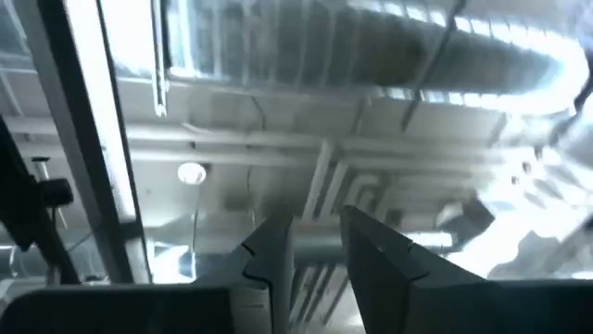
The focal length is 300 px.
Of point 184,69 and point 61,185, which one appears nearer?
point 61,185

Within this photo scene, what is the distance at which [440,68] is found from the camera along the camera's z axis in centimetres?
138.5

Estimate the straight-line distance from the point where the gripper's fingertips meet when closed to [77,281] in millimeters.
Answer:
903

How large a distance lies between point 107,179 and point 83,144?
0.181 meters

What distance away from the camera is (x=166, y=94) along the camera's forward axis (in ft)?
4.286

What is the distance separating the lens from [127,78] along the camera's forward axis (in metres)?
1.190

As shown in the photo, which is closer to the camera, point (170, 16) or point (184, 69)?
point (170, 16)

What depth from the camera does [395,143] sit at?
73.16 inches

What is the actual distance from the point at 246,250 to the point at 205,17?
1.132m

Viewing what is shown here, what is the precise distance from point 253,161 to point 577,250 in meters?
2.271

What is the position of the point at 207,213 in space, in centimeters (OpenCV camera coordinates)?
(-62.8, 33.5, 217.1)

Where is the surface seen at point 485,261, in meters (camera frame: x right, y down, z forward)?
(1.613, 0.794, 2.529)

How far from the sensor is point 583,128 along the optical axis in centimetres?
194.0

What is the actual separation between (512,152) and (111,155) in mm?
2392

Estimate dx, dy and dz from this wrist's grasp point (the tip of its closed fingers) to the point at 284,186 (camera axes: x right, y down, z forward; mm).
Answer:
(-75, 109, 1940)

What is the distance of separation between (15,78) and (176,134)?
0.653 m

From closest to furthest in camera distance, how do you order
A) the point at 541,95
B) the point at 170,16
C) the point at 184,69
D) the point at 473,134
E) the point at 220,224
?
the point at 170,16 → the point at 184,69 → the point at 541,95 → the point at 473,134 → the point at 220,224

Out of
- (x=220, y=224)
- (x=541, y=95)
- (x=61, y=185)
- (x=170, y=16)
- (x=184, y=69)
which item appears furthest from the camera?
(x=220, y=224)

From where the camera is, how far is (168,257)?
1943 millimetres

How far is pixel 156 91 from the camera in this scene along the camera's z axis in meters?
1.255

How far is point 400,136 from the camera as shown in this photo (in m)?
1.817

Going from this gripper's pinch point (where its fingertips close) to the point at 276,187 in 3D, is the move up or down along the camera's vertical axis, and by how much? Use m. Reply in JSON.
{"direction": "down", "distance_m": 0.121}

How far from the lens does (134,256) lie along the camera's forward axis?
1.467 m

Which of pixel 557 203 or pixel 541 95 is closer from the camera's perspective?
pixel 541 95

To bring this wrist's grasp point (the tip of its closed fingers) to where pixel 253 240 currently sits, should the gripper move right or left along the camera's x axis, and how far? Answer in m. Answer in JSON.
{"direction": "left", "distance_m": 0.021}

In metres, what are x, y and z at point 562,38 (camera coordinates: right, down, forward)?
(1.169, -0.559, 1.301)

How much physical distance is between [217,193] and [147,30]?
1181 mm
